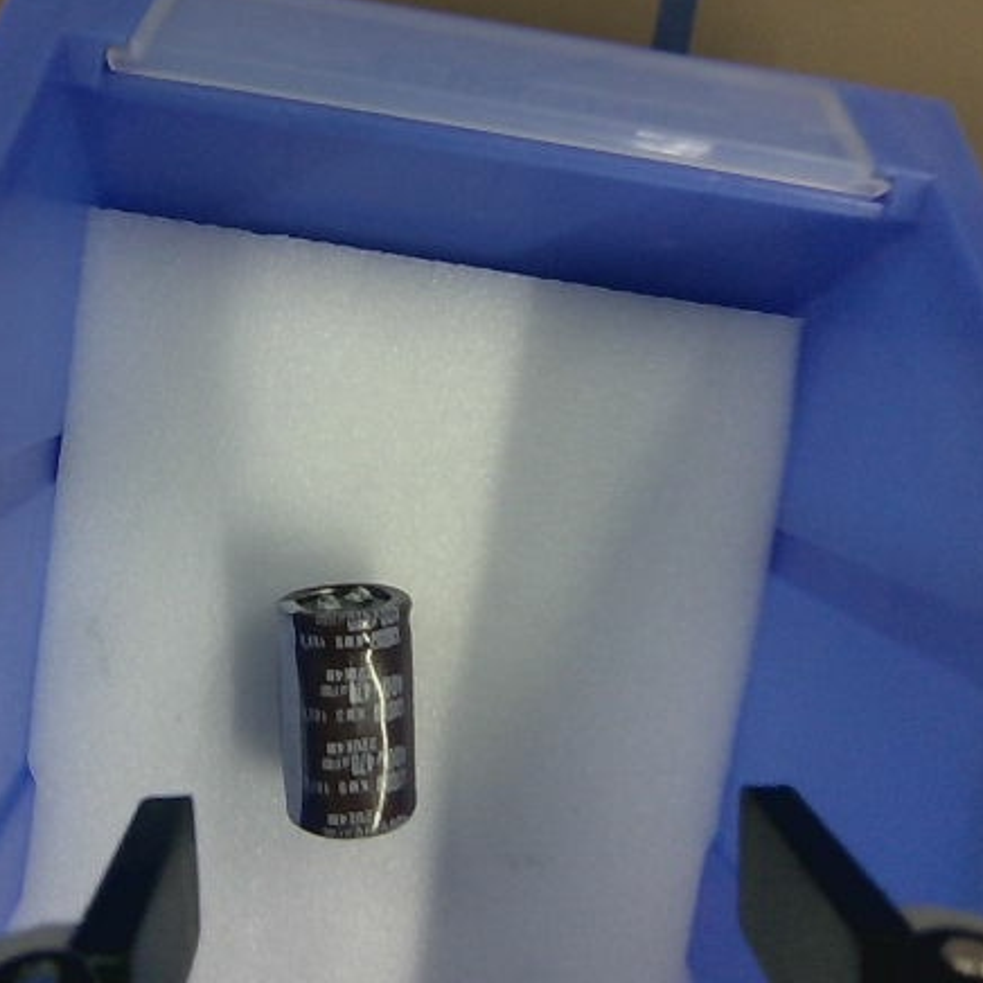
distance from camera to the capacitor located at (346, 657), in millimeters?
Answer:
225 millimeters
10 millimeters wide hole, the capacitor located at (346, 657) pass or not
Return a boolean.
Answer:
false
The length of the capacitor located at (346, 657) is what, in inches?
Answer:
2.2 inches
